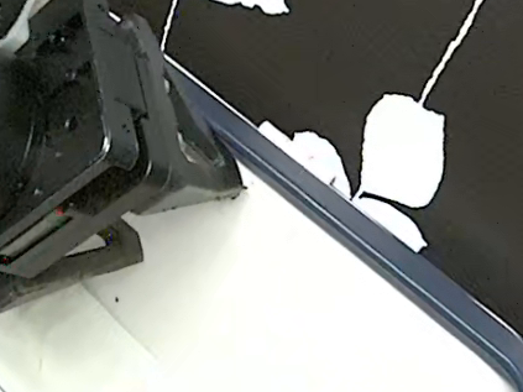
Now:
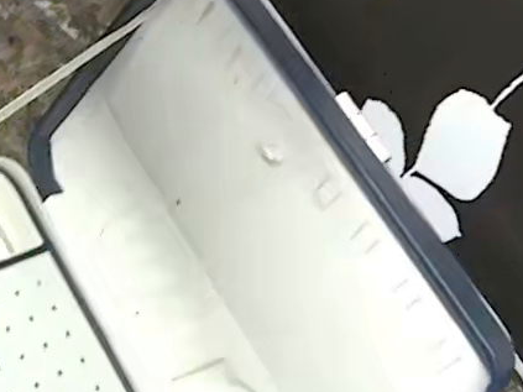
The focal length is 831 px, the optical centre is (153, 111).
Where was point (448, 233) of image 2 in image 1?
[416, 244]
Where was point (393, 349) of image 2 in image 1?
[397, 391]
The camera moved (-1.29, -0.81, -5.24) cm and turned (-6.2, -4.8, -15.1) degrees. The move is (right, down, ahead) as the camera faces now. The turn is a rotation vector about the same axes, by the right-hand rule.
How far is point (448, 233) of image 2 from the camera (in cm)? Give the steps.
In image 1: (416, 244)
Lens distortion: small, but non-square pixels can throw off triangulation
Estimated depth: about 71.1 cm
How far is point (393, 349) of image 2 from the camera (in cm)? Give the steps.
In image 1: (397, 391)
Lens distortion: small, but non-square pixels can throw off triangulation
Estimated depth: about 34.9 cm
